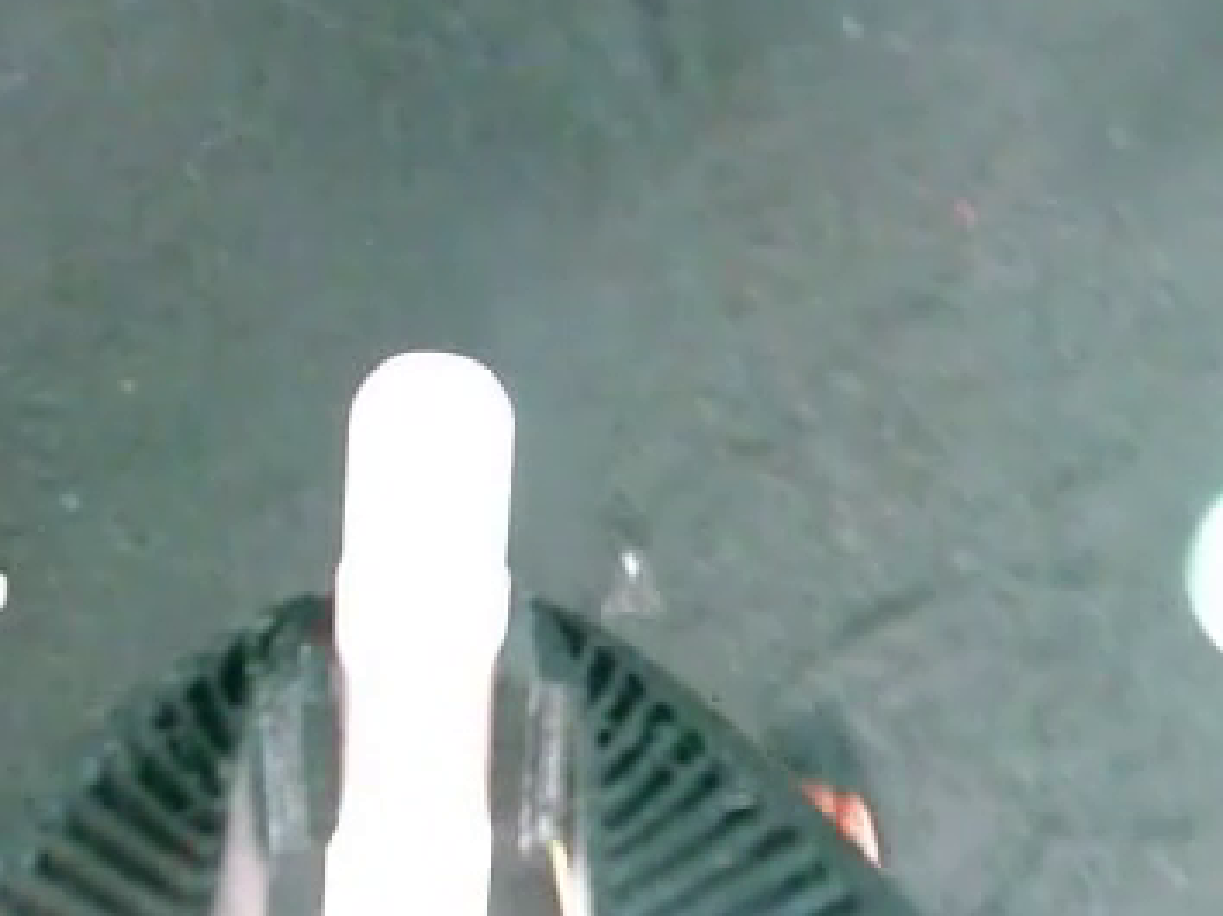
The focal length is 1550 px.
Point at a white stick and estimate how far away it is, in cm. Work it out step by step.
Position in the image: (426, 589)
Endpoints: (341, 802), (486, 808)
Apparent size = √((486 - 341)² + (808 - 802)²) = 145 px
Actual size ≈ 1.2 cm
Distance = focal length · actual size / apparent size = 1550 · 1.2 / 145 = 12.8 cm
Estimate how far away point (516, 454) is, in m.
0.171
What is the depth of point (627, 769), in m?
0.108
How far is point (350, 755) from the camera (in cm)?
12.8
